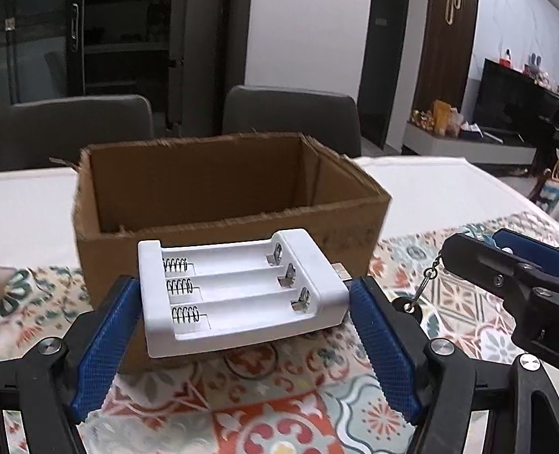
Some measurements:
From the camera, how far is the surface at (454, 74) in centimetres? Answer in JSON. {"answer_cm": 249.3}
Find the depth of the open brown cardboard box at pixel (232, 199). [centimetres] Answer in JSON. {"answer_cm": 35.5}
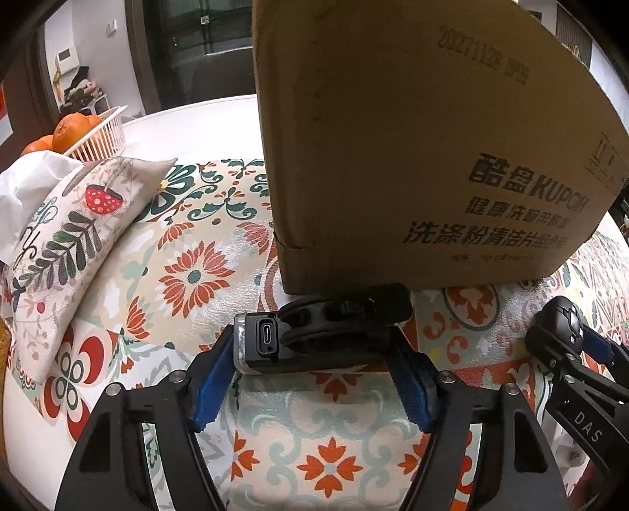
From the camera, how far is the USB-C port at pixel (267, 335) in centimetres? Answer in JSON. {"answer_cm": 9.5}
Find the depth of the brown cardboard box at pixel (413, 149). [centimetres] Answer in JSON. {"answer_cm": 5.9}
